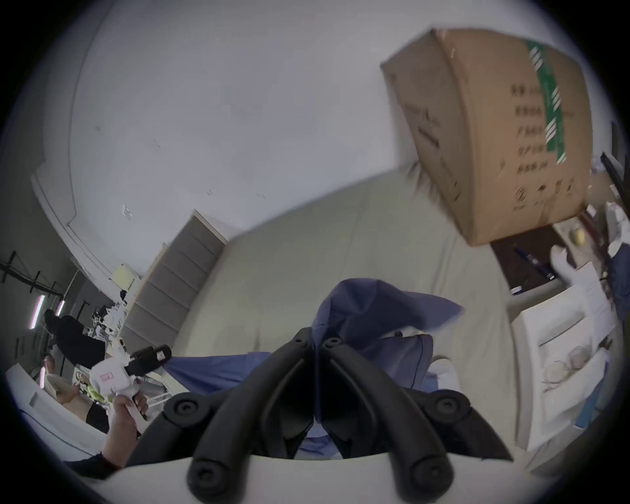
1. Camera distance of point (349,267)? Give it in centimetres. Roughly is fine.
59 centimetres.
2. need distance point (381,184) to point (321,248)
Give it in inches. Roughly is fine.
17 inches.
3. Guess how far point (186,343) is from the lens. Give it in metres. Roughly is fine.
0.80 metres.
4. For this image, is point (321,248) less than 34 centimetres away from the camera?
No.
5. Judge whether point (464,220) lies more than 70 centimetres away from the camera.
No.
